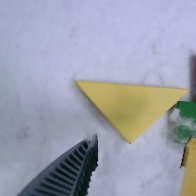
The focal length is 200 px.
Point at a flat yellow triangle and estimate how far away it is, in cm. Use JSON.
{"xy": [131, 106], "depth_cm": 14.8}
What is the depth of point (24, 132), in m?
0.150
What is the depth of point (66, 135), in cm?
15.3
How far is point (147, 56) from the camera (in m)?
0.158
